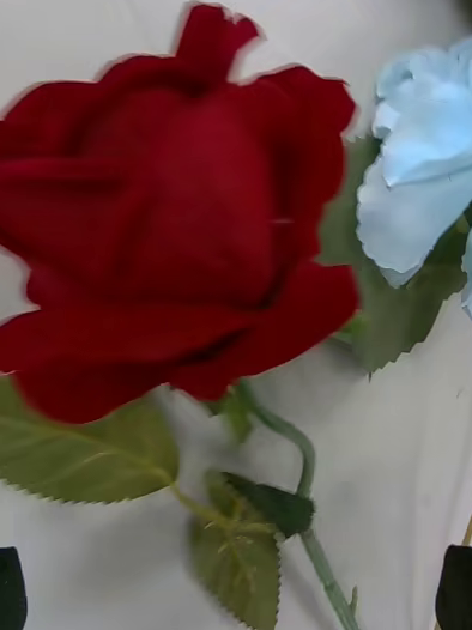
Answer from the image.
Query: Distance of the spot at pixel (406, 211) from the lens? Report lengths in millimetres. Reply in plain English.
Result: From where the picture was taken, the spot at pixel (406, 211) is about 135 millimetres away.
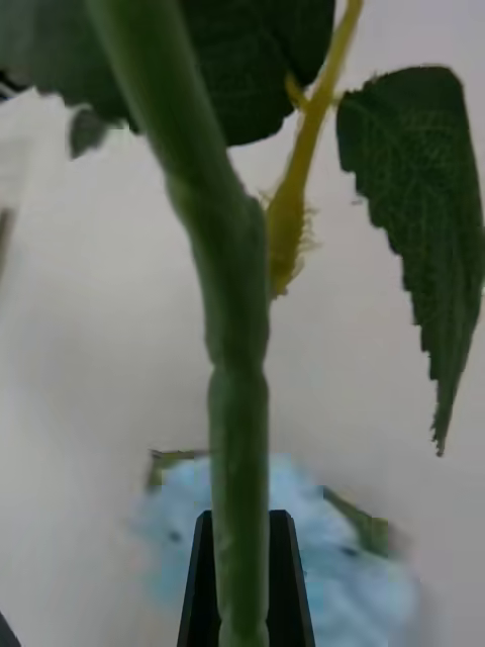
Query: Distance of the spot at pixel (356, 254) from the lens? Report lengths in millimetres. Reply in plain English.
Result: From where the picture was taken, the spot at pixel (356, 254) is about 262 millimetres away.
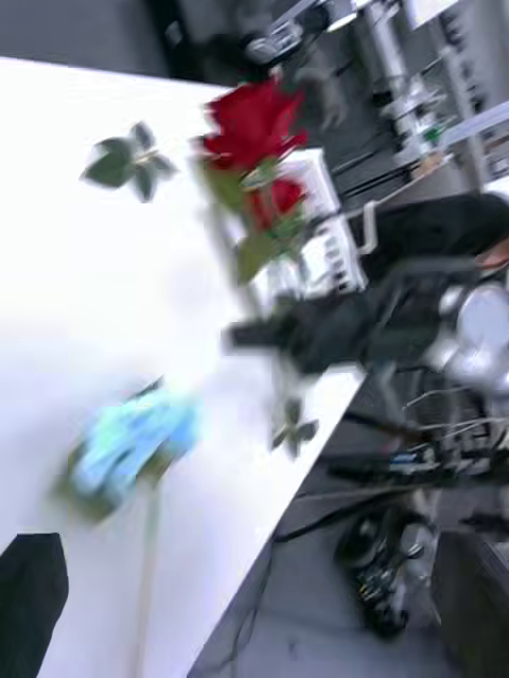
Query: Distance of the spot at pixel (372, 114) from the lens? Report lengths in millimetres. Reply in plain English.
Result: From where the picture was taken, the spot at pixel (372, 114) is about 3714 millimetres away.
